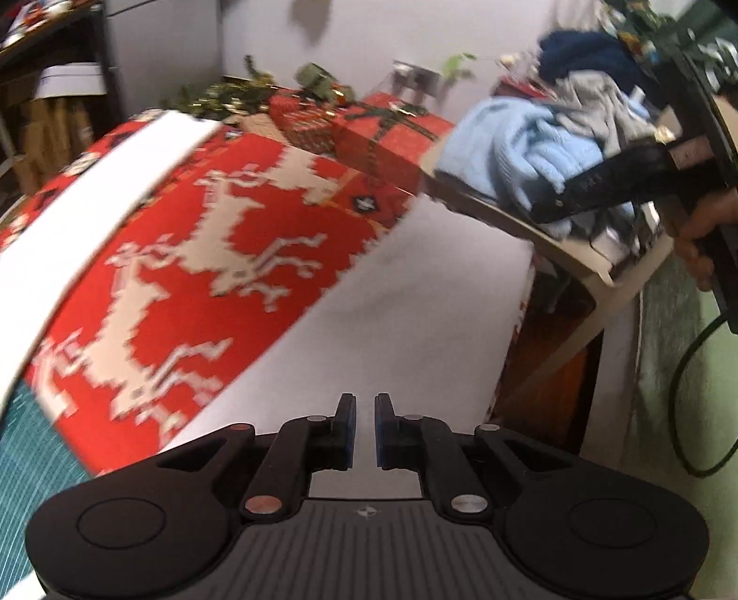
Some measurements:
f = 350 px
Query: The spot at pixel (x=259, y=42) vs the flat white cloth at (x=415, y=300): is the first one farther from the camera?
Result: Yes
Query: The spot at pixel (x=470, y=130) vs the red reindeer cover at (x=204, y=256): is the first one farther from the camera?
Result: Yes
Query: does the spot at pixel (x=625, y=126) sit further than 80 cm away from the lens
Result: No
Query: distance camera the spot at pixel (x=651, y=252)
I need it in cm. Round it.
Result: Around 33 cm
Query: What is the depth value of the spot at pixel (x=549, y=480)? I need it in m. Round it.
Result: Around 0.06 m
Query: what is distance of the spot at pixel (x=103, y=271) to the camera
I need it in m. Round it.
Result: Around 0.23 m
